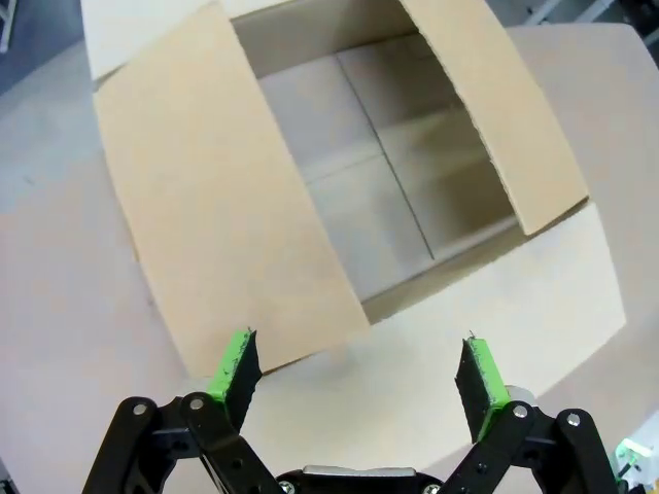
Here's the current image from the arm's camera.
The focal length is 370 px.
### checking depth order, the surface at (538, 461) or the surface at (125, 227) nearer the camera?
the surface at (538, 461)

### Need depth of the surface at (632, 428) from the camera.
approx. 37.7 cm

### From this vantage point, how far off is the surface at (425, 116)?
approx. 36.3 cm

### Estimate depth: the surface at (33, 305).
approx. 31.0 cm

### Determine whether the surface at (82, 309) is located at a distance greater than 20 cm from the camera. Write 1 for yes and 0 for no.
1

